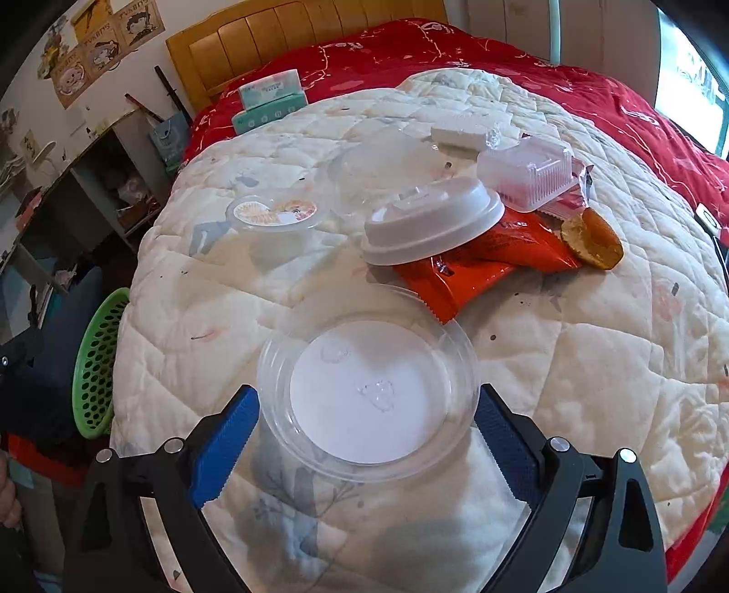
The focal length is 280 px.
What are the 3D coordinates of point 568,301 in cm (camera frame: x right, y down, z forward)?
(11.1, -0.5, 12.3)

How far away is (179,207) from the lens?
266 millimetres

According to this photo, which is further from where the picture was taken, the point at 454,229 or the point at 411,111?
the point at 411,111

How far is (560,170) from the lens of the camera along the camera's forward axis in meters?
0.148

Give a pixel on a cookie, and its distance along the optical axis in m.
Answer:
[592,240], 0.122 m

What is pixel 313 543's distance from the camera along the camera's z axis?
86mm

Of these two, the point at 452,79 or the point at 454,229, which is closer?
the point at 454,229

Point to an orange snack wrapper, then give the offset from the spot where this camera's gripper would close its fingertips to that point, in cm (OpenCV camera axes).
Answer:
(483, 259), offset (6.0, -6.3, 0.4)

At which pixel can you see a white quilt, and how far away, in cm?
(592, 365), 10.2 cm

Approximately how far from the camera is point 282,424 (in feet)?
0.384

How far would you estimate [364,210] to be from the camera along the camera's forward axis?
8.58 inches

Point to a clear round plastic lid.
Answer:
(367, 388)

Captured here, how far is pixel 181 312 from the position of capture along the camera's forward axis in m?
0.168

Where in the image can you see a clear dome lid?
(382, 164)

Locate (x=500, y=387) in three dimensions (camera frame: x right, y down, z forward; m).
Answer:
(0.063, 0.035, 0.116)

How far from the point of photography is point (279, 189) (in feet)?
0.819

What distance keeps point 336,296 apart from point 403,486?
0.356ft

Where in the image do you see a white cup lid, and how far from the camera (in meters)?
(433,221), 0.132 meters

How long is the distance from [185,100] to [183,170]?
4.548 ft

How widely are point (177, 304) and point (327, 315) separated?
0.387 ft

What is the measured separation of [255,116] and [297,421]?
56.3 cm

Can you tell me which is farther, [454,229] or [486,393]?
[454,229]

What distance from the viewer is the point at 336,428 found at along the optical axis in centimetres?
11.5
